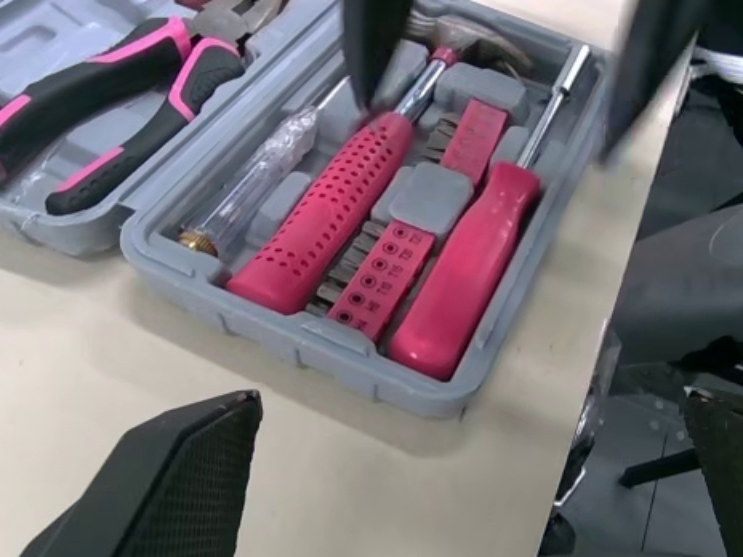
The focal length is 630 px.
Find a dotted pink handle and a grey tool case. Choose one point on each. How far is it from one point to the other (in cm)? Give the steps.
Dotted pink handle: pixel (277, 280), depth ≈ 18.8 cm
Grey tool case: pixel (21, 24), depth ≈ 25.0 cm
Gap across the image ≈ 16.3 cm
Depth gap = 25.0 - 18.8 = 6.2 cm
Total distance = sqrt(gap across the image^2 + depth gap^2) = sqrt(16.3^2 + 6.2^2) = 17.4 cm
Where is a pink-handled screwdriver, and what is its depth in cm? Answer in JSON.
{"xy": [431, 340], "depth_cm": 18.1}
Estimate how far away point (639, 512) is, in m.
0.985
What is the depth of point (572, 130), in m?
0.253
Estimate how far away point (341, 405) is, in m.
0.186
